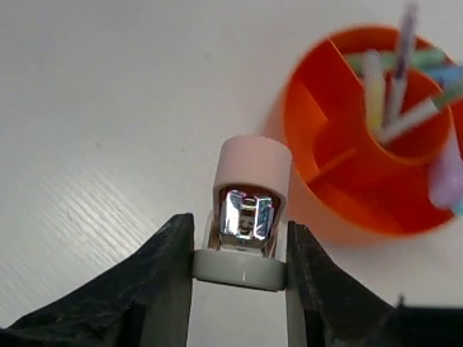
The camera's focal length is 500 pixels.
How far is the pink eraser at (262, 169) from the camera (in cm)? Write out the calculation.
Physical size ≈ 2.0 cm
Edge pixels: (217, 166), (289, 172)
Apparent size = sqrt((289 - 217)^2 + (172 - 166)^2) = 72 px
Depth = focal length * physical size / apparent size = 500 * 2.0 / 72 = 13.9 cm
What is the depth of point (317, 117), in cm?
39.1
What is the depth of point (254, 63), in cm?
42.8
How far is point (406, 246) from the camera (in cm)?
41.7
